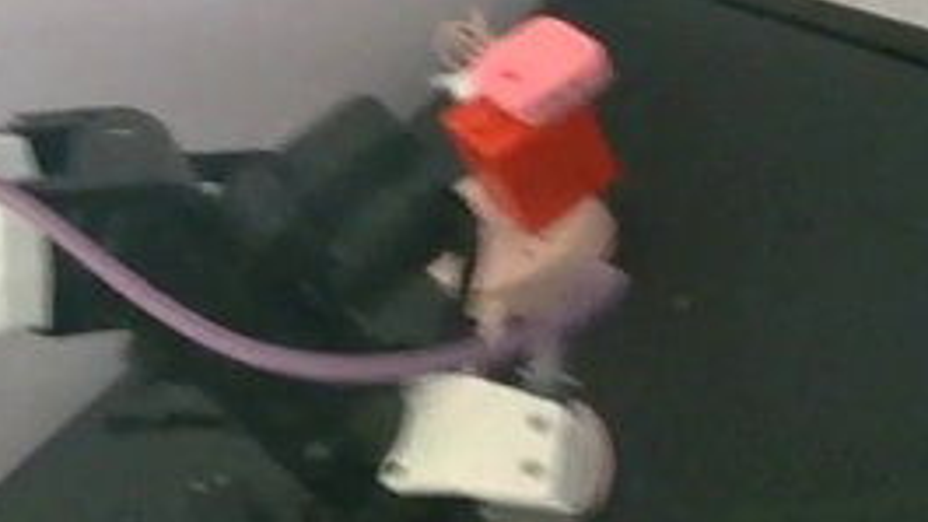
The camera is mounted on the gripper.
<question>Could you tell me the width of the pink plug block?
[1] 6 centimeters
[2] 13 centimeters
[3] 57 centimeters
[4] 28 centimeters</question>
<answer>[1] 6 centimeters</answer>
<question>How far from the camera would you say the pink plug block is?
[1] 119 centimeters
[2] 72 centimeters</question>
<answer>[2] 72 centimeters</answer>
